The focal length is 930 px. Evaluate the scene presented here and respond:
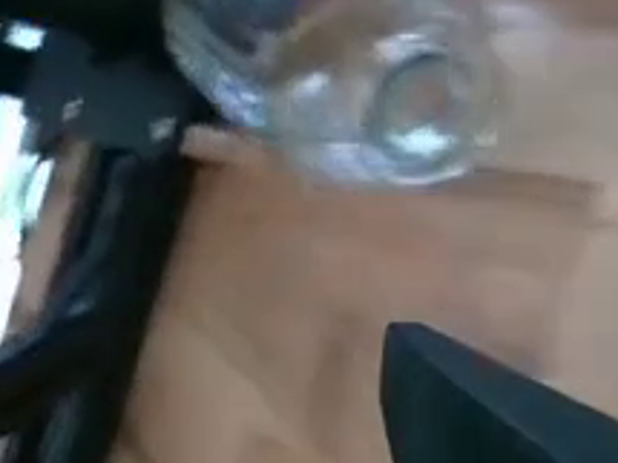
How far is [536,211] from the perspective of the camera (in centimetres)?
21.7

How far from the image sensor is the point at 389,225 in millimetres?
257

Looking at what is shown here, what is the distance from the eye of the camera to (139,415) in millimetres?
349

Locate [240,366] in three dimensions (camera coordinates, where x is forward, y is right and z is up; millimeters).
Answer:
(300, -23, -43)

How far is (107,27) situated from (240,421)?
15.1cm

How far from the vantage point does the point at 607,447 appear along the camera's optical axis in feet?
0.27

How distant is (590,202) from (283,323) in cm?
10.8

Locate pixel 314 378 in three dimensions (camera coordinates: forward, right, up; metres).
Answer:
(0.267, 0.000, -0.041)

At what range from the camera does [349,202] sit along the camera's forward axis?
274 millimetres

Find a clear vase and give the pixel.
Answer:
(343, 50)

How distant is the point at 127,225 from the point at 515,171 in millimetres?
170

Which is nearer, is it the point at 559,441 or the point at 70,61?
the point at 559,441

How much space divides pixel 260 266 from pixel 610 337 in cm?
13.1

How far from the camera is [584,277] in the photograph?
0.20 meters

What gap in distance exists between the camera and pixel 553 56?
0.22 m

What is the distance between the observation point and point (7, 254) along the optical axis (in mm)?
543

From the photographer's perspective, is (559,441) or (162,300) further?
(162,300)

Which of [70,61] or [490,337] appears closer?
[490,337]
